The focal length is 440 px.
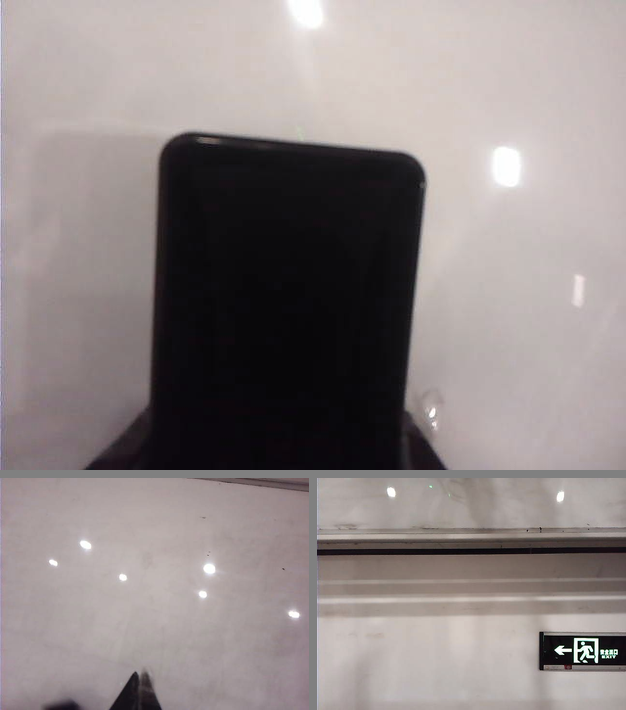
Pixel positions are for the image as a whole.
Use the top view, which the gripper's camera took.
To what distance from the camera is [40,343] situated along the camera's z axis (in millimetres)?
105

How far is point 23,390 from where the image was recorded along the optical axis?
106mm

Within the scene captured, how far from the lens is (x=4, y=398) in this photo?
106mm

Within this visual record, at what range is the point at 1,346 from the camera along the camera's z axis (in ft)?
0.341

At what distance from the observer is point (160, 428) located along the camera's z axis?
0.086 meters

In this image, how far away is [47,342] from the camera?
10.6 centimetres

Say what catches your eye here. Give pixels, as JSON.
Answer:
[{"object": "glossy whiteboard", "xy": [517, 293]}, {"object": "black magnetic whiteboard eraser", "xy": [288, 303]}]

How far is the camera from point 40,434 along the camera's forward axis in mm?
109

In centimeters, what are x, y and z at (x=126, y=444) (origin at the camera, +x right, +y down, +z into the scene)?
(-3.5, 3.7, 7.9)

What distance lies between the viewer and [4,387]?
10.5 centimetres
